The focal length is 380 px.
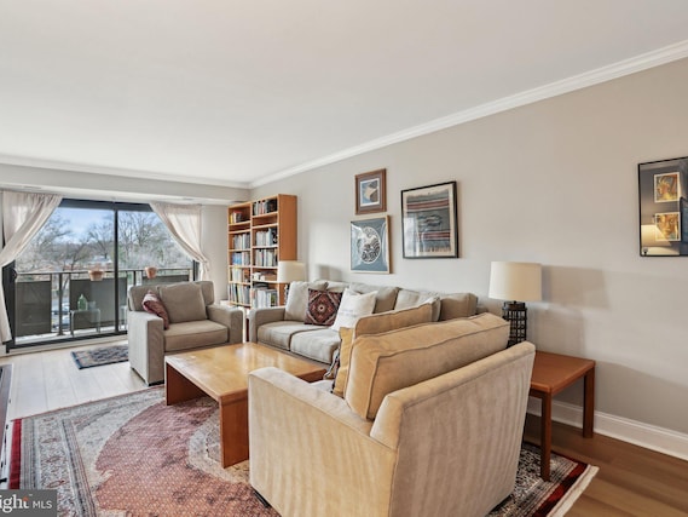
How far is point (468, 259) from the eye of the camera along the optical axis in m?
3.24

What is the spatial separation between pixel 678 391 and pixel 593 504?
0.95m

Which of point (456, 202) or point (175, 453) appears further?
point (456, 202)

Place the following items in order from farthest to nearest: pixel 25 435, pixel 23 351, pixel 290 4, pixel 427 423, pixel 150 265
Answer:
pixel 150 265
pixel 23 351
pixel 25 435
pixel 290 4
pixel 427 423

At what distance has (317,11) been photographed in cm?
188

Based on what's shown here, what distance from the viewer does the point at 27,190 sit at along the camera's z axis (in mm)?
4959

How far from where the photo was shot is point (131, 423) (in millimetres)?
2835

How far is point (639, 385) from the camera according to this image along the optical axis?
2.34 meters

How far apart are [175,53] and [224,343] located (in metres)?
2.84

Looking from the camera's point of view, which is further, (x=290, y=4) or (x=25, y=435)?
(x=25, y=435)

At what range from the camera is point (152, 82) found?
2651mm

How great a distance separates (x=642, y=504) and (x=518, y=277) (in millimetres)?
1323

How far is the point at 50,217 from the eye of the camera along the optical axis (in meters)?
5.25

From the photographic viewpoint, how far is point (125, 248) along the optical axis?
5859mm

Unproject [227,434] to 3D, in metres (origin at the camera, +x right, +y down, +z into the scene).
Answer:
(-0.67, 1.02, 2.25)

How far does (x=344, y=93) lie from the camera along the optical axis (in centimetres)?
285

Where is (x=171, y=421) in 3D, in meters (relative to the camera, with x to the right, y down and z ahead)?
(-1.25, 1.19, 2.84)

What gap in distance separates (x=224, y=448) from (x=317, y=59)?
236 cm

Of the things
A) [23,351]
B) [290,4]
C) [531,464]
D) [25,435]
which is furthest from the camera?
[23,351]

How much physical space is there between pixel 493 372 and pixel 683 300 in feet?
5.06

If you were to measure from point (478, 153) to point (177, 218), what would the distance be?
486 cm

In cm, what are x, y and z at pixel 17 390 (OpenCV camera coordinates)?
(-296, 120, 363)

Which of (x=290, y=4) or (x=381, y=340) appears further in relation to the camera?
(x=290, y=4)
